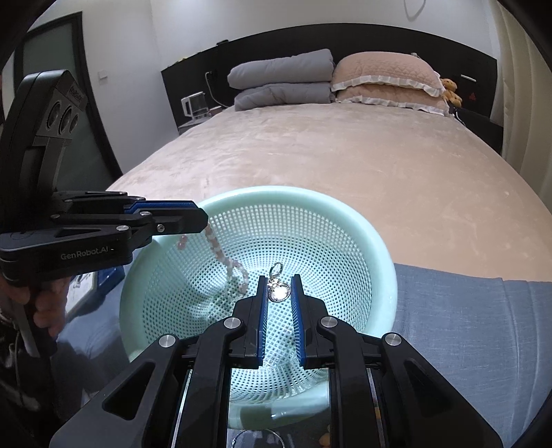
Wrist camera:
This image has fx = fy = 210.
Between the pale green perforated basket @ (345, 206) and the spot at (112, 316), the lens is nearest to the pale green perforated basket @ (345, 206).
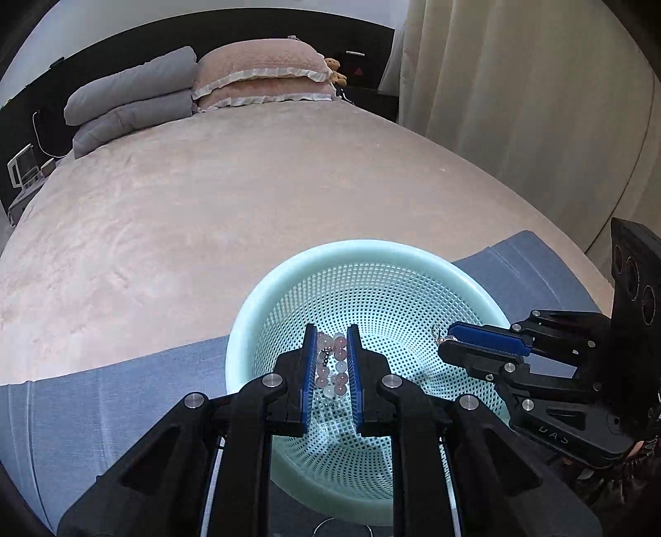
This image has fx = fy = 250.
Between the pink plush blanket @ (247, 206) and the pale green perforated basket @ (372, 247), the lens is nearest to the pale green perforated basket.
